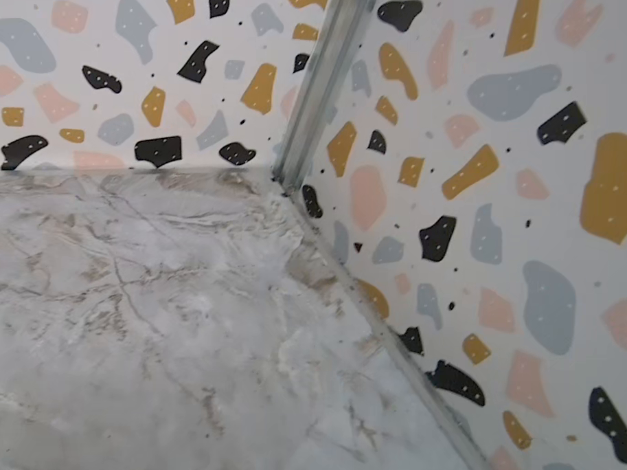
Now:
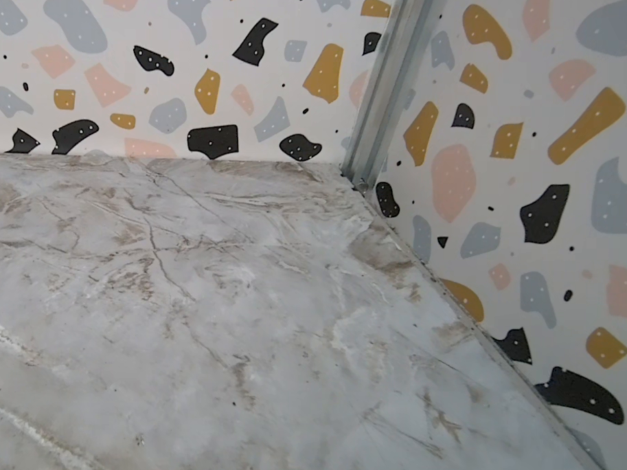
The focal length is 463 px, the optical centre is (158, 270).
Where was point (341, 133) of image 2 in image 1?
[273, 140]
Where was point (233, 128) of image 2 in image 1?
[177, 139]
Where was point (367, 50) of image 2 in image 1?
[297, 69]
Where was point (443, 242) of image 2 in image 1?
[358, 247]
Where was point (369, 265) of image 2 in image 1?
[303, 284]
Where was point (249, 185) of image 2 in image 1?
[197, 202]
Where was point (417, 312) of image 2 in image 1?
[341, 328]
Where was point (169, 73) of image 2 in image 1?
[117, 90]
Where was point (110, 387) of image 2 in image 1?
[104, 434]
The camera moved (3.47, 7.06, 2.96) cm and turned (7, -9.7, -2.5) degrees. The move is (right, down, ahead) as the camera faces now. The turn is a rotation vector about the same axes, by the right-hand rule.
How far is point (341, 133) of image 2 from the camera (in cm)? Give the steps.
In image 1: (273, 140)
Lens distortion: small, but non-square pixels can throw off triangulation
Depth ≈ 51.4 cm
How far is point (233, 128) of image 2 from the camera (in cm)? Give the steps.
In image 1: (177, 139)
Lens distortion: small, but non-square pixels can throw off triangulation
Depth ≈ 49.8 cm
